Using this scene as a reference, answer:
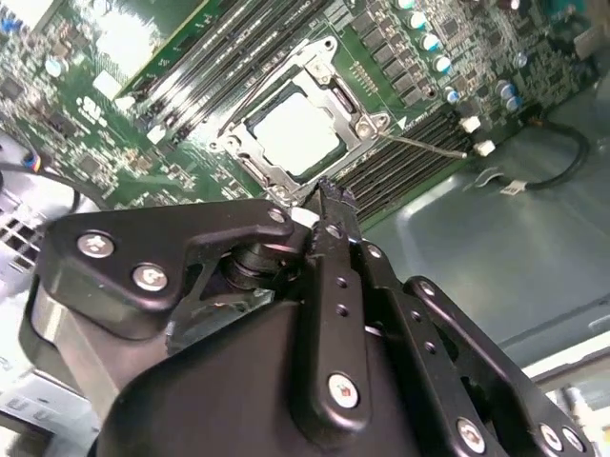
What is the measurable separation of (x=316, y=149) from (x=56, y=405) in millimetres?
254

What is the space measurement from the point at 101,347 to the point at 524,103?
0.853ft

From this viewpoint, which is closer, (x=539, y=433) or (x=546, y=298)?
(x=539, y=433)

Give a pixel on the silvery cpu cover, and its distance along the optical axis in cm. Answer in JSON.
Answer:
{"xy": [358, 114], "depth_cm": 23.4}

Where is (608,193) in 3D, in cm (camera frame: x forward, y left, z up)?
(17.7, -14.5, 1.6)

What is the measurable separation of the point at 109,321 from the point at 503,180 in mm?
229

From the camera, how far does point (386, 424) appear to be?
0.222 ft

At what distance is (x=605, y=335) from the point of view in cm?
13.2

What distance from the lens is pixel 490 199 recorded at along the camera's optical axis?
0.23 m

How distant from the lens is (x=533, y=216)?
0.655ft

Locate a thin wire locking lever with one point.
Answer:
(423, 147)

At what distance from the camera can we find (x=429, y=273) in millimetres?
219

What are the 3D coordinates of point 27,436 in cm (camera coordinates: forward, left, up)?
(27.6, 20.4, -15.5)

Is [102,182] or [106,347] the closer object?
[106,347]

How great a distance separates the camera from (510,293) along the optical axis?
178 millimetres

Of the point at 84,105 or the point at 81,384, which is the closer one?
the point at 81,384

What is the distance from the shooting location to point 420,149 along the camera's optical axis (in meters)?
0.25

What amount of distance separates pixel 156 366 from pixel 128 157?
220mm

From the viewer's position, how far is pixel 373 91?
22.7 centimetres
